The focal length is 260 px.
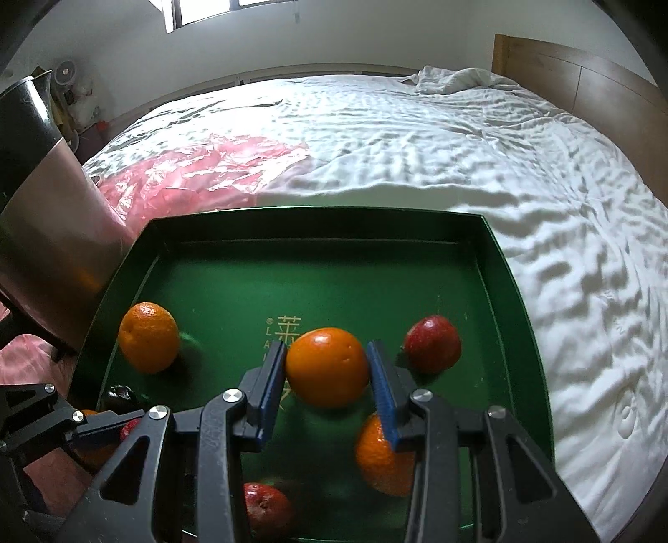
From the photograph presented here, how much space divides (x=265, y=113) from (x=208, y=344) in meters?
0.544

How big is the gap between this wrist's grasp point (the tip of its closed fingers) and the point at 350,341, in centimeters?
2.6

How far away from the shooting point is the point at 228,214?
194 millimetres

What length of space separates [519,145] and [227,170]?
567mm

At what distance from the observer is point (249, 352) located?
0.489 feet

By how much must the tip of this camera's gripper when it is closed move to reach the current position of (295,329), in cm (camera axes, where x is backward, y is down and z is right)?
(-2.9, -0.5, -2.1)

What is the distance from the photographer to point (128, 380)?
0.132 metres

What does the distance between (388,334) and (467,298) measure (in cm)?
6.9

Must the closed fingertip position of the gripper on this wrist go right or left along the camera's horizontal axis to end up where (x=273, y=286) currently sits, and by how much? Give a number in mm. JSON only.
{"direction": "left", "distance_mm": 39}

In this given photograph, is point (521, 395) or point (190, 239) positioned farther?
point (190, 239)

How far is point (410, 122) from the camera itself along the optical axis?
396 millimetres

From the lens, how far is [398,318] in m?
0.161

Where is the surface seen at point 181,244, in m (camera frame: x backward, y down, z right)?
(-0.213, -0.033, -0.137)

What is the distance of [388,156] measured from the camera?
302 mm

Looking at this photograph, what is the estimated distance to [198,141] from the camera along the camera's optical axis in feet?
1.257

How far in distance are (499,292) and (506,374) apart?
0.058 m

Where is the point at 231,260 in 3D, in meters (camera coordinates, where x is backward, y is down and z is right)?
(-0.198, -0.016, -0.077)

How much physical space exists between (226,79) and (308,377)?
198.7 cm

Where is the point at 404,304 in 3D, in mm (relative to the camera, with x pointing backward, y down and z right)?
(-167, 17, 52)

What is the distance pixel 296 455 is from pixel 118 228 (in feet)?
0.754

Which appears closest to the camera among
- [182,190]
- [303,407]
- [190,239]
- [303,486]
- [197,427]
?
[197,427]

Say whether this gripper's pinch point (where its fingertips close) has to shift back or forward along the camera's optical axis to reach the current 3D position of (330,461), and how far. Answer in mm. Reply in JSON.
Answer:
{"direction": "back", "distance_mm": 22}

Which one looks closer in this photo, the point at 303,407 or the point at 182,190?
the point at 303,407

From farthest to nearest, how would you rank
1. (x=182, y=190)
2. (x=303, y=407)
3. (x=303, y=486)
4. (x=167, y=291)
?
1. (x=182, y=190)
2. (x=167, y=291)
3. (x=303, y=407)
4. (x=303, y=486)

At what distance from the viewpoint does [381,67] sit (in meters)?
1.261

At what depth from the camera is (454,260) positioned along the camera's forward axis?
18.9 centimetres

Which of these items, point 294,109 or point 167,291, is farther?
point 294,109
